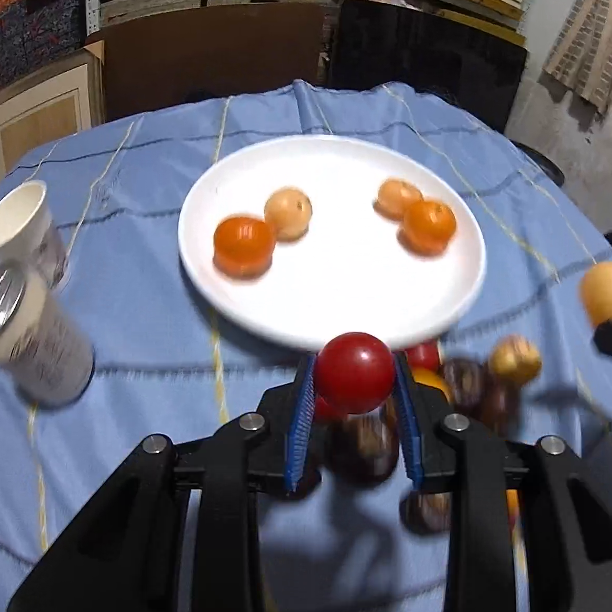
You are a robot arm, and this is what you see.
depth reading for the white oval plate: 25 cm
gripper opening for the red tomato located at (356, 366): 3 cm
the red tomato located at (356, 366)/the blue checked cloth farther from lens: The blue checked cloth
